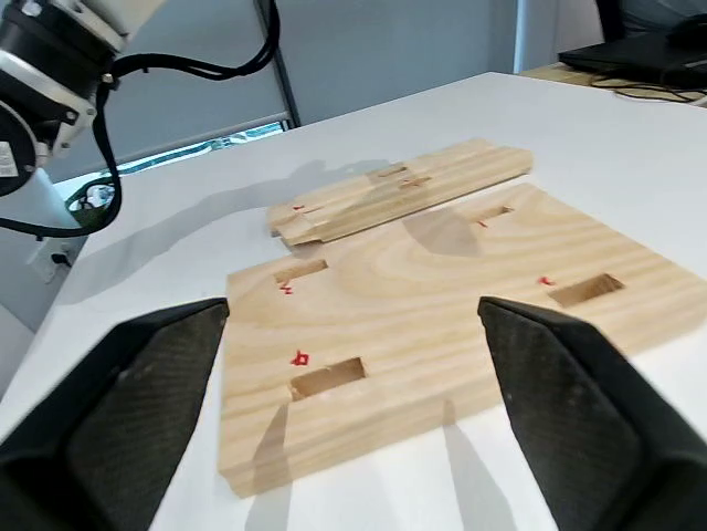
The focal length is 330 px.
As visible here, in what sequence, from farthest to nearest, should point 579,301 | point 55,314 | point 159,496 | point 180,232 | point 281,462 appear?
point 180,232, point 55,314, point 579,301, point 281,462, point 159,496

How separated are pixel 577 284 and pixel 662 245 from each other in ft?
0.326

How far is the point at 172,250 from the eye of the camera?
0.332 metres

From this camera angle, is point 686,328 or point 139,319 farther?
point 686,328

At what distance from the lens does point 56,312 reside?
0.284 meters

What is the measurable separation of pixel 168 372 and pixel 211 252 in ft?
0.878

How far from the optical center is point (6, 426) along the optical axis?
0.199 m

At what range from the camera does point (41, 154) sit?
22.6 cm

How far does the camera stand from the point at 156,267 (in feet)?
1.026

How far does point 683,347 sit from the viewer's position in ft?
0.534

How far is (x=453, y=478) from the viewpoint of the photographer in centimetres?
13.7

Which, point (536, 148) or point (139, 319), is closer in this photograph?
point (139, 319)

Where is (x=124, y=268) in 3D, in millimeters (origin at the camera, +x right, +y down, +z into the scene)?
(-221, -16, 324)

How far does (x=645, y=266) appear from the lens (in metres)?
0.174

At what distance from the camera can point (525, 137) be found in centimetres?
39.2

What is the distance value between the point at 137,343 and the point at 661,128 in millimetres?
498

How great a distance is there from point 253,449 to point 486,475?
9.5 cm

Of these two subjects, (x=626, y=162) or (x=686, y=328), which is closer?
(x=686, y=328)

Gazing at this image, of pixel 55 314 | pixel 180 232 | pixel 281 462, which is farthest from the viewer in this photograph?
pixel 180 232

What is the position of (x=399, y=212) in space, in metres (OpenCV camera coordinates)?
(0.040, -0.064, 0.295)

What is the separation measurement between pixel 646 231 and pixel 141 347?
298mm

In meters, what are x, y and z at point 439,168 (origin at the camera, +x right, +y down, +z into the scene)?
(0.083, -0.112, 0.323)

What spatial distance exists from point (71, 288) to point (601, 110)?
24.55 inches
